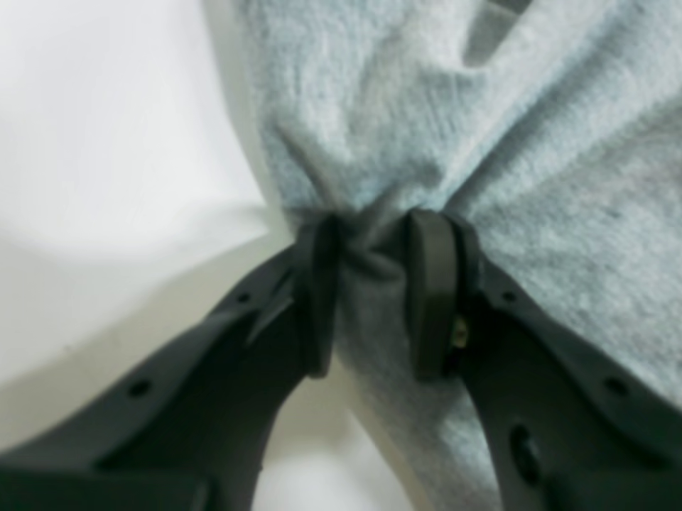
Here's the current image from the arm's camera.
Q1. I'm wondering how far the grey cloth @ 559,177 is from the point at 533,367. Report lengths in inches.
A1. Roughly 2.6 inches

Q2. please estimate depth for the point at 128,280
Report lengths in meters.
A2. Roughly 0.111 meters

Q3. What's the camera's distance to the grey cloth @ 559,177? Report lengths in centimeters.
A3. Roughly 10.7 centimeters

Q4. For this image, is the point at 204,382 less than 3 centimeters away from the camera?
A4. No

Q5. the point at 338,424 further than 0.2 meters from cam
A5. No

